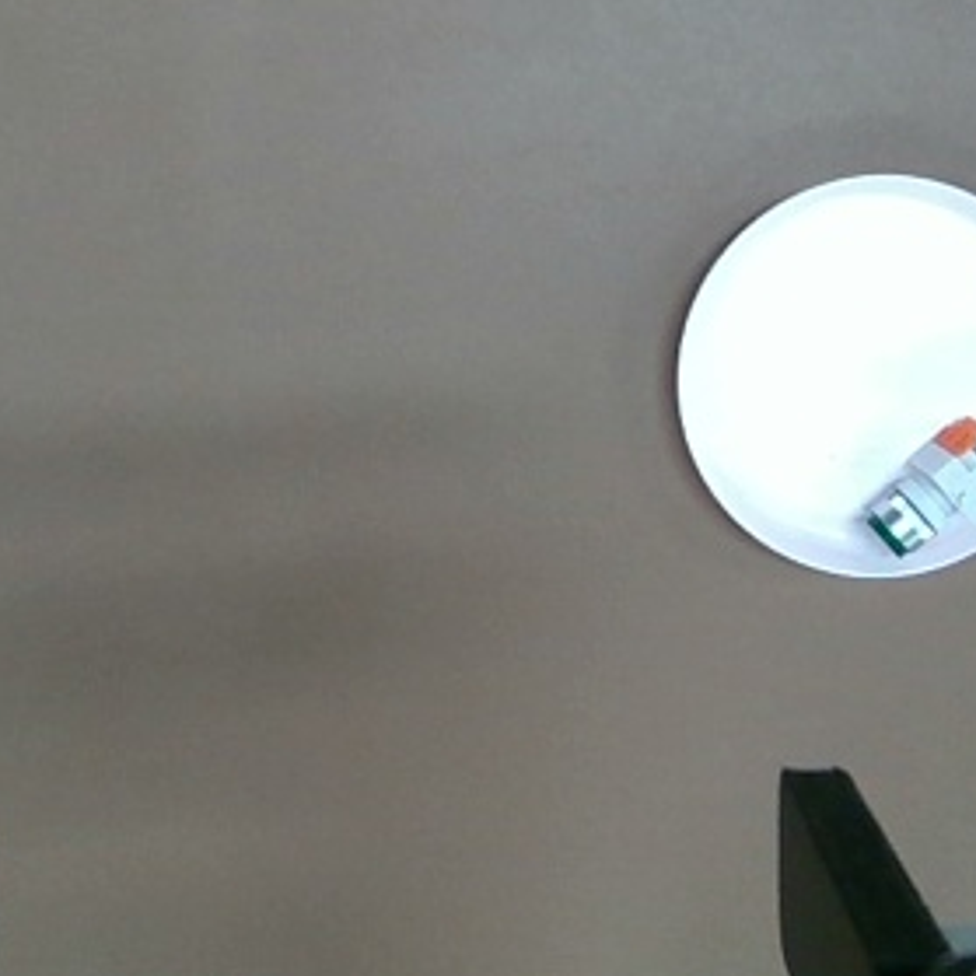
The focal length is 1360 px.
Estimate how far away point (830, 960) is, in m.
0.128
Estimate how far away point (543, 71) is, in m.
0.626
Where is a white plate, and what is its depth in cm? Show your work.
Pixel: (886, 309)
Edge pixels: (881, 176), (881, 575)
Size in pixels = 575 − 176 = 399 px
True size ≈ 18.4 cm
Depth = focal length × true size / size in pixels = 1360 × 18.4 / 399 = 62.7 cm
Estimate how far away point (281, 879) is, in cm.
66.0
